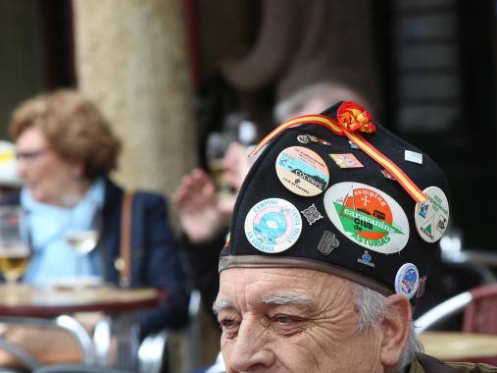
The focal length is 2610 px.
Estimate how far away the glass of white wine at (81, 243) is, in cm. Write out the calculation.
Endpoints: (95, 213), (99, 281)
Physical span ≈ 29.4 cm
Span in the image = √((99 - 95)² + (281 - 213)²) = 68 px
Distance from the camera = focal length × physical span / span in the image = 2610 × 29.4 / 68 = 1128.4 cm
